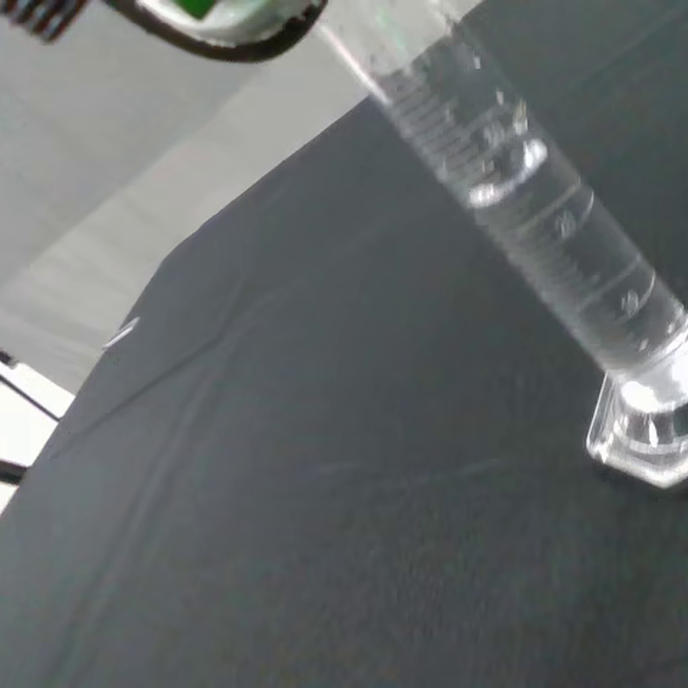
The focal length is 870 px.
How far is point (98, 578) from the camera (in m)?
0.452
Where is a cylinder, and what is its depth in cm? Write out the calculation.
Location: (433, 79)
Edge pixels: (479, 226), (564, 158)
Size in the image = √((564 - 479)² + (226 - 158)²) = 109 px
True size ≈ 2.5 cm
Distance = focal length · true size / size in the image = 870 · 2.5 / 109 = 20.0 cm
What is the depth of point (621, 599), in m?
0.214
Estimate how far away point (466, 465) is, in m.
0.298
